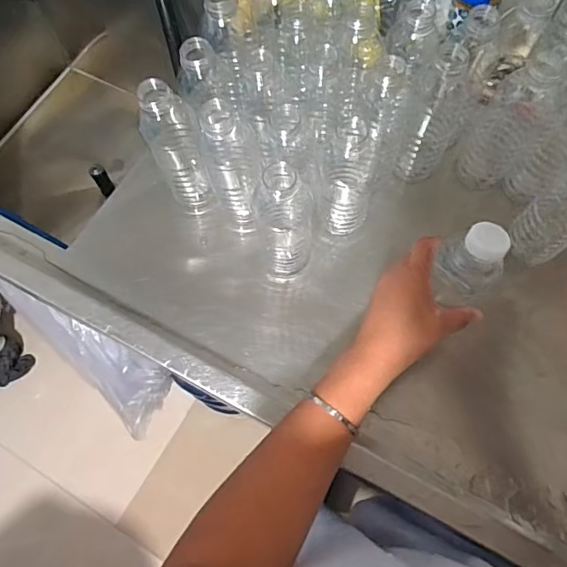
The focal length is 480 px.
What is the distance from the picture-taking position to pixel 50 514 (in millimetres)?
1371

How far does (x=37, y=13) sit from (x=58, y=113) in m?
0.198

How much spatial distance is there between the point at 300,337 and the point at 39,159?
34.41 inches

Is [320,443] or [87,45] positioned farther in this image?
[87,45]

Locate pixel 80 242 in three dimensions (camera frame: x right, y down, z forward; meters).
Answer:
(-0.234, -0.047, 0.562)

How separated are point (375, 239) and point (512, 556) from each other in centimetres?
34.2

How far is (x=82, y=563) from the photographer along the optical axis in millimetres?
1352

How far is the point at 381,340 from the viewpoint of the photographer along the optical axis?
1.316ft

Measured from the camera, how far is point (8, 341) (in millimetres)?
1377

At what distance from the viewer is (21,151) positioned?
1.056 metres

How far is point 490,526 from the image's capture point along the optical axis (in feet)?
1.458

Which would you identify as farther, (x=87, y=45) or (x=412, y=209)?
(x=87, y=45)

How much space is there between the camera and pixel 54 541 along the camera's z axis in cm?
141.0

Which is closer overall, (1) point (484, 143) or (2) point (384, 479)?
(2) point (384, 479)

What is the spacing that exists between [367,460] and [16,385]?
4.247 feet

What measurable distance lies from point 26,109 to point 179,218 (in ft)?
2.266

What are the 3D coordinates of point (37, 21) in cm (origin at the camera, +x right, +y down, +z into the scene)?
(-50.3, -53.7, 98.6)

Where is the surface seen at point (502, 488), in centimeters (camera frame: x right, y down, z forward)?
(20.7, 19.4, 45.3)

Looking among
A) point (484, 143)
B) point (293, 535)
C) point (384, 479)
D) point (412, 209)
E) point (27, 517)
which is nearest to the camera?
point (293, 535)

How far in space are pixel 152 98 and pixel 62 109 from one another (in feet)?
2.586

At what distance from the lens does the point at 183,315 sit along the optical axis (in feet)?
1.801

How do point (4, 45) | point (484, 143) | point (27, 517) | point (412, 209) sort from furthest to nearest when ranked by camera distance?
point (27, 517) > point (4, 45) > point (412, 209) > point (484, 143)

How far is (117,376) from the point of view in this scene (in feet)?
2.892
